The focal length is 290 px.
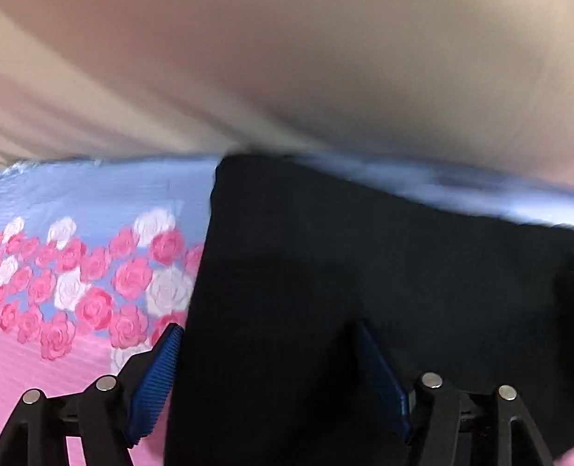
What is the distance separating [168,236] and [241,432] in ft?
0.513

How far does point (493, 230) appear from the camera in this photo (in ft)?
0.503

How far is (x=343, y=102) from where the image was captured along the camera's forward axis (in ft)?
0.547

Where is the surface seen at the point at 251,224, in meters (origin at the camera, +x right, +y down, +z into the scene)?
(-0.018, -0.005, 0.148)

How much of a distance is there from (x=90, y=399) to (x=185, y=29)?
0.576 feet

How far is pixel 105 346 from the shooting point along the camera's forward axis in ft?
0.478

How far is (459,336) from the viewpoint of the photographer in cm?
12.1

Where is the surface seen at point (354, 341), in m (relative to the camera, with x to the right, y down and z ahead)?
(0.029, 0.045, 0.112)

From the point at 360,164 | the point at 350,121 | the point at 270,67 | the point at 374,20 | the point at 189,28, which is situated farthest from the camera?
the point at 360,164

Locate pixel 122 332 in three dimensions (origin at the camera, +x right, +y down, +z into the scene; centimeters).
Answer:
(-10.5, 6.3, 15.4)

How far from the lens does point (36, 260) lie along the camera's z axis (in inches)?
7.28

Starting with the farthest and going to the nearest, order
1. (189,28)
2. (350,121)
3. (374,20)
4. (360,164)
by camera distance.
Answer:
(360,164) → (350,121) → (189,28) → (374,20)

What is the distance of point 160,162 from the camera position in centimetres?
26.4

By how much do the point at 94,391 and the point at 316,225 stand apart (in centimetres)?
12.3

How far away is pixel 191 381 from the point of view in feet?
0.330

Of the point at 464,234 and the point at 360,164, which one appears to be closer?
the point at 464,234

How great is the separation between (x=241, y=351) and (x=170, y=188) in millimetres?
180

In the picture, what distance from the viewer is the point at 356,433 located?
0.093 m

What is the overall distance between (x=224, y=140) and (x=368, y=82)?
0.140 metres

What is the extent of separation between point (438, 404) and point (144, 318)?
16.9 centimetres

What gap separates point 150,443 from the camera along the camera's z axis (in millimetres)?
111

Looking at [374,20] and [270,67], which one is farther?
[270,67]

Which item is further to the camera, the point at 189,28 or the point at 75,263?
the point at 75,263
